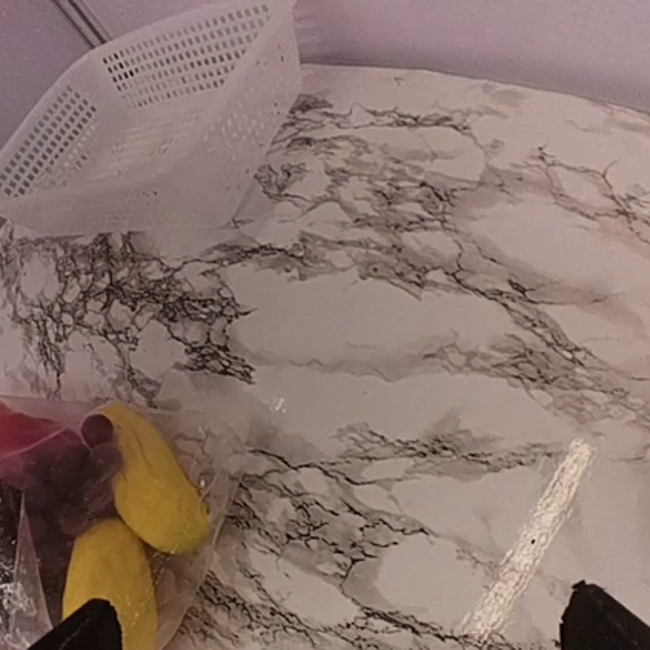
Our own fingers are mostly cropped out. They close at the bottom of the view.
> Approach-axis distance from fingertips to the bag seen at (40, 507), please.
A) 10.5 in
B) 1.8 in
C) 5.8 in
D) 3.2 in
C) 5.8 in
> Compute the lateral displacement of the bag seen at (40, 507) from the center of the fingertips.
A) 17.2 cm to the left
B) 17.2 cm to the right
A) 17.2 cm to the left
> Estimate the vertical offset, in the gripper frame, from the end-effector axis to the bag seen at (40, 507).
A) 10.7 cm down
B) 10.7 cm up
A) 10.7 cm down
